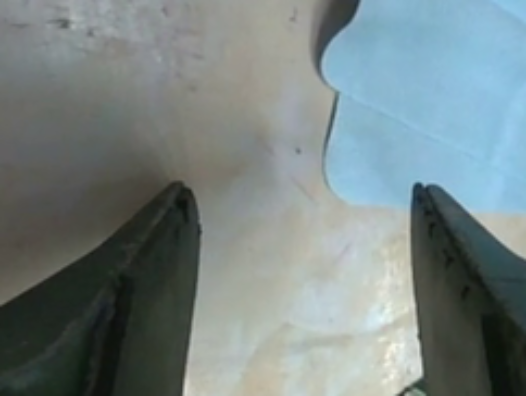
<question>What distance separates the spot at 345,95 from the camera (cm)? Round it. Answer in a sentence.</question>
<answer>I'd estimate 17 cm.</answer>
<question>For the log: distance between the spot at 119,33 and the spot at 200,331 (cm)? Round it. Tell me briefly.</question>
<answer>Roughly 6 cm in a straight line.</answer>
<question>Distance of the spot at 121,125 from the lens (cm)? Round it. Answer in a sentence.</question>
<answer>It's about 14 cm away.</answer>
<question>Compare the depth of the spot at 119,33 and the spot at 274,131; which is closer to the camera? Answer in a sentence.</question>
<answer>It looks like the spot at 119,33 is nearer.</answer>
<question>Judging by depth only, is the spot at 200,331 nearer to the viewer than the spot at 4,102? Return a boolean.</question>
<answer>False</answer>
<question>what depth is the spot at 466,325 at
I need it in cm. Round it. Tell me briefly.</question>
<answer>Estimated at 10 cm.</answer>
